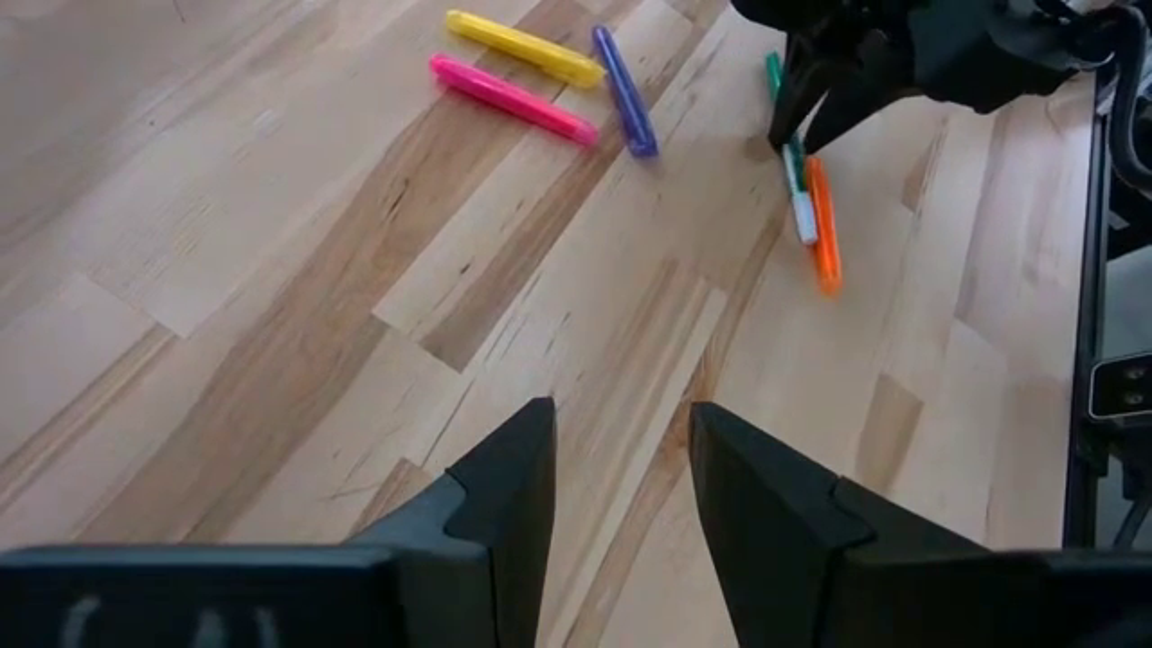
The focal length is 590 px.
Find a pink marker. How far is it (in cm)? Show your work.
Position in the image: (470, 80)
Edges: (428, 62), (597, 136)
Apparent span = √((597 - 428)² + (136 - 62)²) = 184 px
Real span ≈ 8.9 cm
Depth = focal length × real span / apparent span = 590 × 8.9 / 184 = 28.5 cm
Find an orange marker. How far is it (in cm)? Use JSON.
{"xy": [825, 251], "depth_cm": 32.4}
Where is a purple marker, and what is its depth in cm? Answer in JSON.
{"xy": [638, 126], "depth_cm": 31.1}
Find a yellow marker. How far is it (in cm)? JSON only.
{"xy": [566, 63], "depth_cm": 31.0}
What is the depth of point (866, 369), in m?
0.311
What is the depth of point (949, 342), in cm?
34.1
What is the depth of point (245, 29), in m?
0.263
